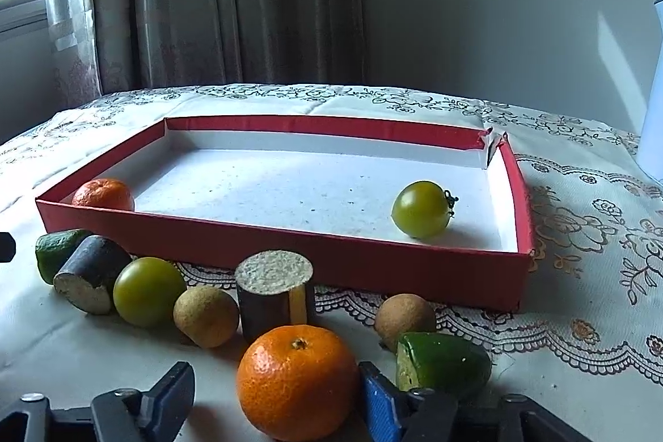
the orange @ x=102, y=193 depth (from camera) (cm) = 26.1
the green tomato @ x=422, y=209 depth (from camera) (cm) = 23.4
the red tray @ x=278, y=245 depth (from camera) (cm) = 20.9
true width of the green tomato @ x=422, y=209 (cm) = 3.4
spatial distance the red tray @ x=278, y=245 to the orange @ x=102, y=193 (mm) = 132
